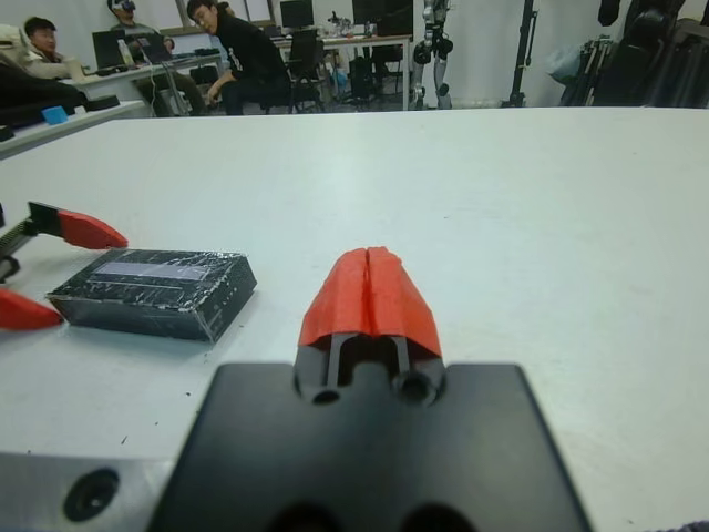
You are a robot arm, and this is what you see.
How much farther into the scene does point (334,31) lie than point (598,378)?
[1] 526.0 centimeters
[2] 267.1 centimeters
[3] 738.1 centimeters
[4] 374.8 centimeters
[2]
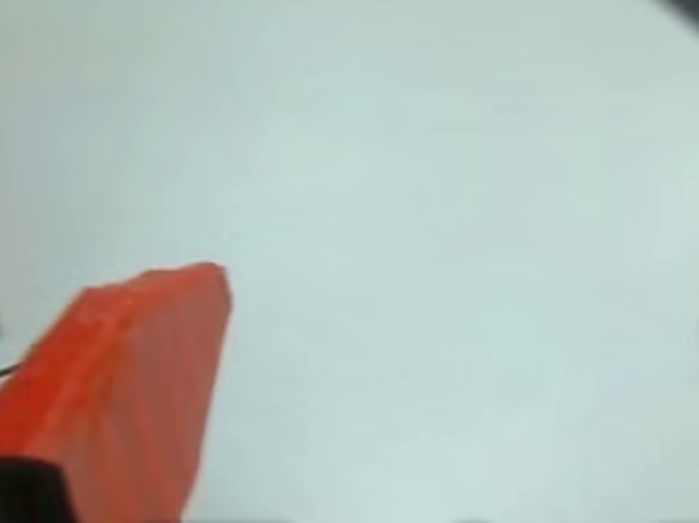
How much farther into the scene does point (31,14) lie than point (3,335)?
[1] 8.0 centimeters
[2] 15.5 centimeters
[2]
